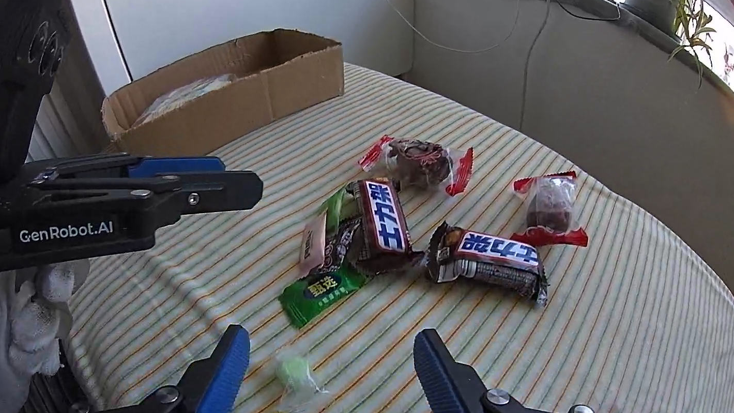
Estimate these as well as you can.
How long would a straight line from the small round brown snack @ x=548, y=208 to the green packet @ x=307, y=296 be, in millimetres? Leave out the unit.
163
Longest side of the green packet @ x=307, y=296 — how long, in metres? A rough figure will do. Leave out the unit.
0.04
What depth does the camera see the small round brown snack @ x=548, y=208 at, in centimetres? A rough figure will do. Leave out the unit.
17
